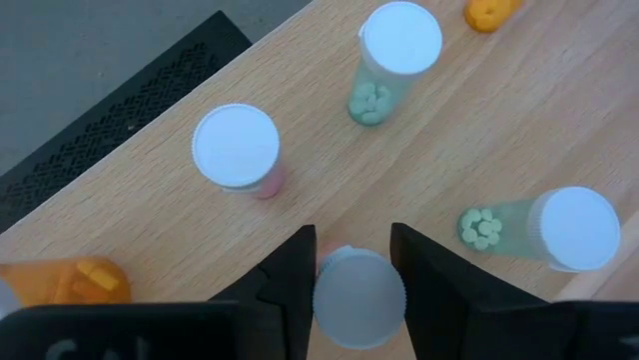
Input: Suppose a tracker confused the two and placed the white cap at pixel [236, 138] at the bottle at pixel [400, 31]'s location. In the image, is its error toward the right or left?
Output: right
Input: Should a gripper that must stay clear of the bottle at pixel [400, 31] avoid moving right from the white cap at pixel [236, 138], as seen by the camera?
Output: yes
